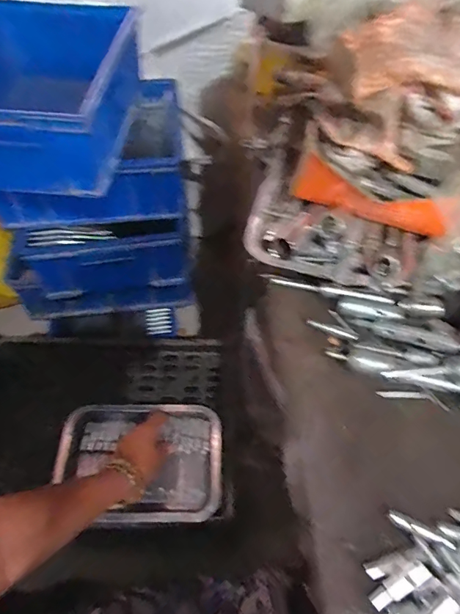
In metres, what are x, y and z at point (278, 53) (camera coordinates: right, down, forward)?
(0.058, -0.308, 0.532)

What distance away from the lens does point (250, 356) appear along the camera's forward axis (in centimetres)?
91.5

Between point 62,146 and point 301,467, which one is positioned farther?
point 62,146

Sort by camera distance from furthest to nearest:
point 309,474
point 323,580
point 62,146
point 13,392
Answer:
point 13,392, point 62,146, point 309,474, point 323,580

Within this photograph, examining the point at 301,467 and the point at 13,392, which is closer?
the point at 301,467

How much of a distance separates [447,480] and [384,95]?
1.241 ft

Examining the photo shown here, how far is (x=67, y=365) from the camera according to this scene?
855 millimetres

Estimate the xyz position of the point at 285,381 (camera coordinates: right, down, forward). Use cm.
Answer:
(5.7, 7.8, 44.3)

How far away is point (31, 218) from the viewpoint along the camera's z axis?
739mm

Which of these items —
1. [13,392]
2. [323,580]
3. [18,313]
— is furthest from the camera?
[18,313]

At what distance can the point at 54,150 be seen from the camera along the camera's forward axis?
0.589m

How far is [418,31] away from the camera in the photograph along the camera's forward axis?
445 millimetres

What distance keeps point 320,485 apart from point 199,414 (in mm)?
388

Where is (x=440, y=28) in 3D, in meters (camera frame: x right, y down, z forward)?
(0.222, -0.294, 0.466)

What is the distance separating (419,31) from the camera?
446 millimetres

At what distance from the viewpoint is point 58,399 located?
0.839 m

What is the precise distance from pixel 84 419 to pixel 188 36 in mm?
772

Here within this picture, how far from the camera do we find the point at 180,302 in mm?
1078

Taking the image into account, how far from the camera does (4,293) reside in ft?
3.804

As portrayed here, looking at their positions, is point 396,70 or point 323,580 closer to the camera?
point 323,580

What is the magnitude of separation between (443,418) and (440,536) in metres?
0.115

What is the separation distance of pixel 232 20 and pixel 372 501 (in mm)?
912

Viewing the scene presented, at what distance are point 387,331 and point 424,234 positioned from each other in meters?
0.114
